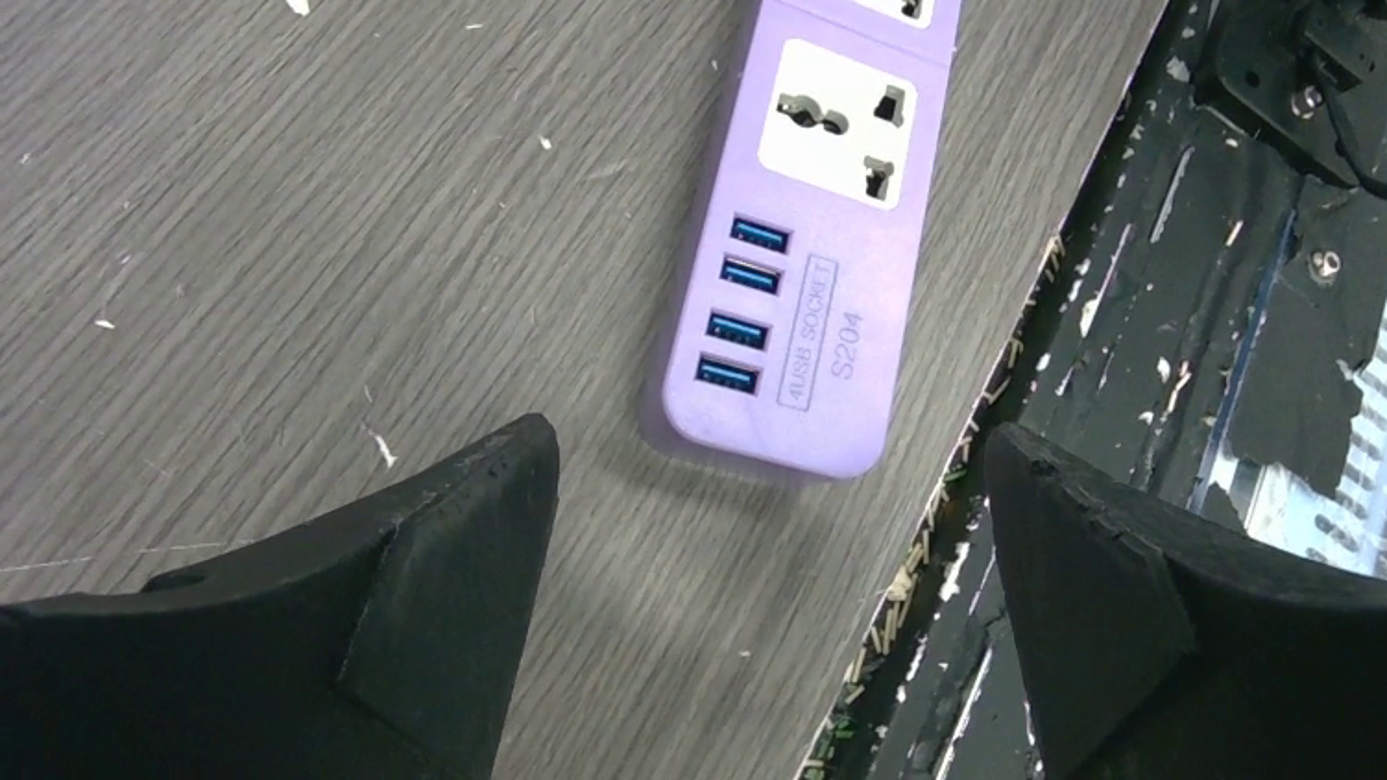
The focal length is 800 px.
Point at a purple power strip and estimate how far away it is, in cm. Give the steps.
Position in the image: (822, 207)
Opposite edges: (720, 153), (927, 190)
Apparent size = √((927 - 720)² + (190 - 153)²) = 210 px
Physical size ≈ 4.8 cm
Distance from the camera = focal length · physical size / apparent size = 800 · 4.8 / 210 = 18.3 cm
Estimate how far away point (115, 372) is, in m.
0.15
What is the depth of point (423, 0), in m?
0.19
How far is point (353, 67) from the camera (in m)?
0.18
